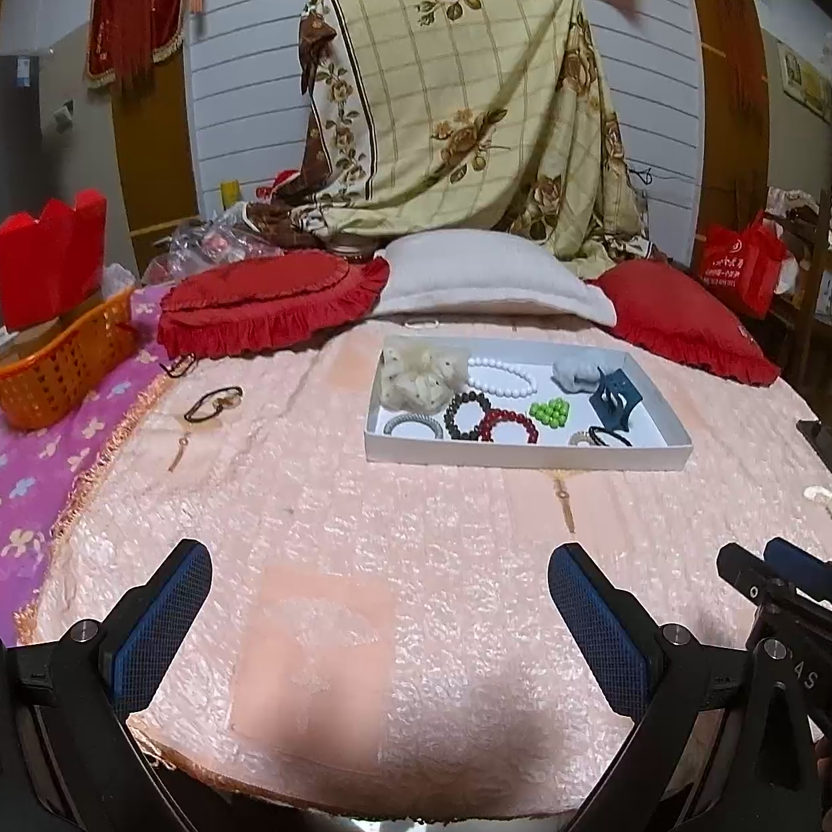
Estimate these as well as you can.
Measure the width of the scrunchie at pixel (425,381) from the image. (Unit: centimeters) I'd put it at 10.0 centimeters.
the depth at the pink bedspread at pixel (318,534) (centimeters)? Roughly 31.5 centimeters from the viewpoint.
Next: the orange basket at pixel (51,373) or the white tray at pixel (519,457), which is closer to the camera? The white tray.
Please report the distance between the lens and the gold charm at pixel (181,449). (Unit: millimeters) The depth is 403 millimeters.
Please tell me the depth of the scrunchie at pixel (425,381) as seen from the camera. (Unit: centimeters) 43.0 centimeters from the camera.
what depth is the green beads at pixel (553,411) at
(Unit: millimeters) Its depth is about 412 millimeters.
